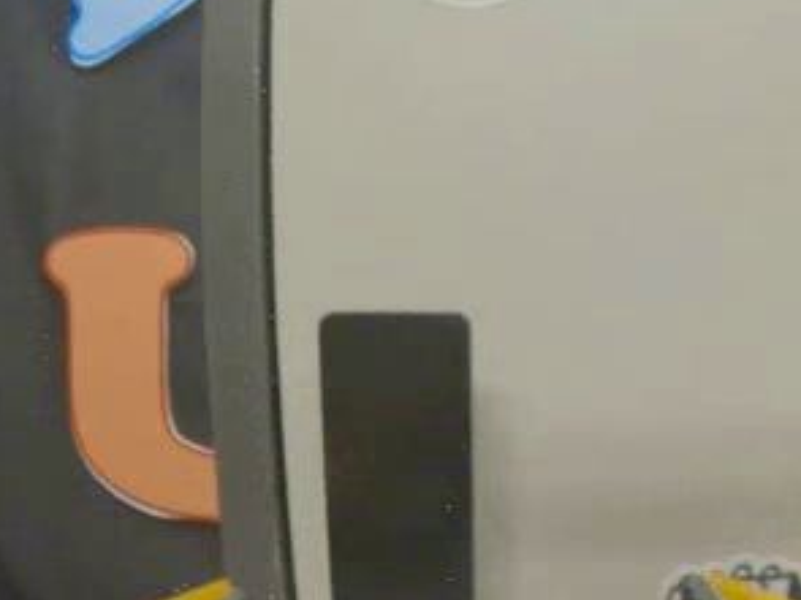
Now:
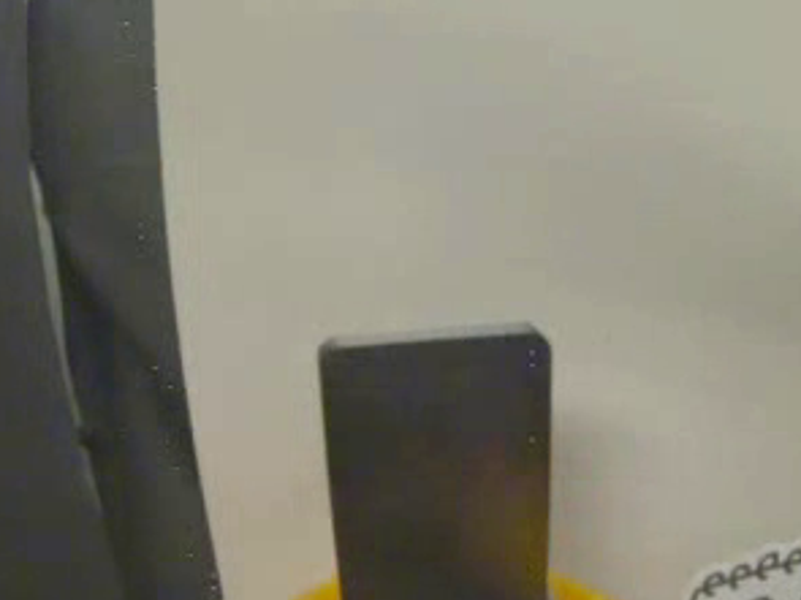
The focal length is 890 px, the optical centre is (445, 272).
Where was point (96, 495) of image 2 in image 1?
out of view
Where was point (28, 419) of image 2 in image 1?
out of view
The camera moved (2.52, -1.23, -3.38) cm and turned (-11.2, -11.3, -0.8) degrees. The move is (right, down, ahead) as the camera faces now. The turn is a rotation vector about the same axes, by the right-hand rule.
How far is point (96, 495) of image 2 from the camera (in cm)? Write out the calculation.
Same point in image 1: out of view, so can't triangulate
Depth ≈ 125.2 cm
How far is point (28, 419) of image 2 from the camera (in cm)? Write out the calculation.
Same point in image 1: out of view, so can't triangulate
Depth ≈ 115.3 cm
